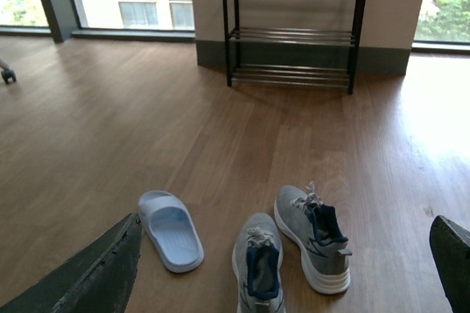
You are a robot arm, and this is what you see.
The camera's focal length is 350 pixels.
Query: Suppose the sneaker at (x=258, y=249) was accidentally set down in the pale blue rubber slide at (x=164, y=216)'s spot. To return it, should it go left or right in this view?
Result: right
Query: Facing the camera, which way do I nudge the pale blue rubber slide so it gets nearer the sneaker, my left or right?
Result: left
